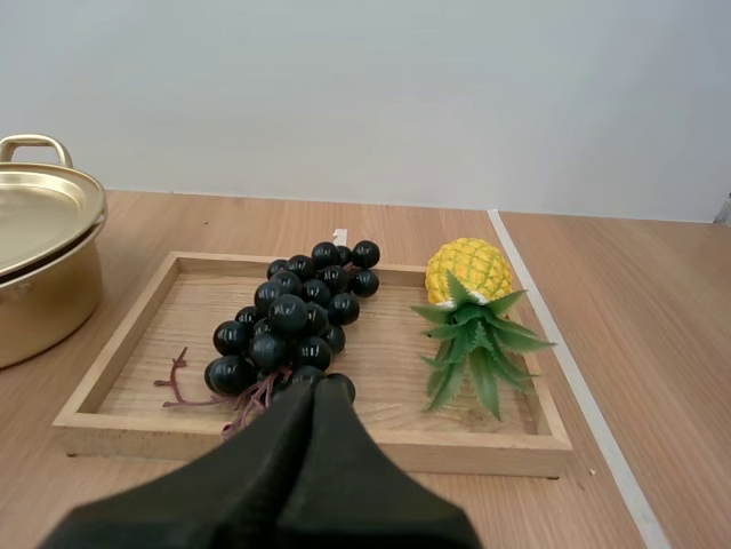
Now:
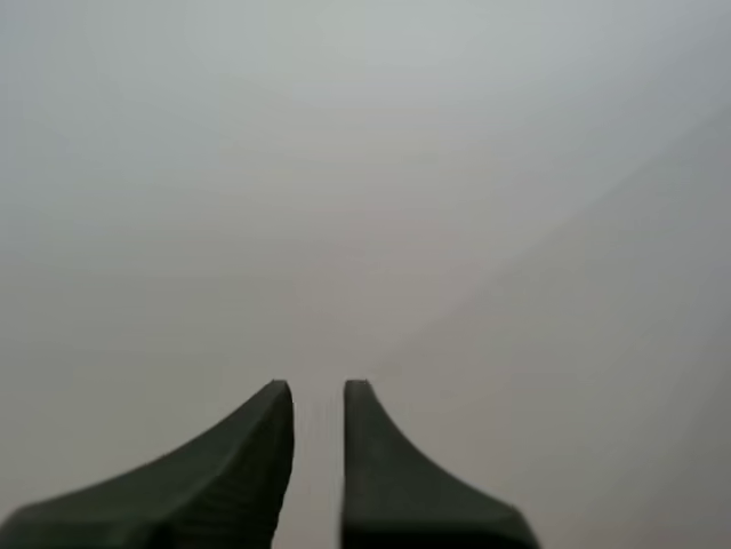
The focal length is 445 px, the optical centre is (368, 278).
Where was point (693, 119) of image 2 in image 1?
out of view
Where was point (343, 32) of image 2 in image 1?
out of view
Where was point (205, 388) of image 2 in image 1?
out of view
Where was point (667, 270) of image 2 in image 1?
out of view
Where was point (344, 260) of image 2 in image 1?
out of view
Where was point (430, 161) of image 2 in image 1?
out of view
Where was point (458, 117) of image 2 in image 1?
out of view
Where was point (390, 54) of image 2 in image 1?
out of view
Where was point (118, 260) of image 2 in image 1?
out of view
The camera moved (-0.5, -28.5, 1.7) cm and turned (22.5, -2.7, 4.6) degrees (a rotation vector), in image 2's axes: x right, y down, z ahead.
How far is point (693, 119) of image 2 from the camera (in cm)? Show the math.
Same point in image 1: out of view, so can't triangulate
Estimated depth ≈ 33.3 cm
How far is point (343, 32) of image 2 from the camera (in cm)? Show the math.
Same point in image 1: out of view, so can't triangulate
Estimated depth ≈ 31.4 cm
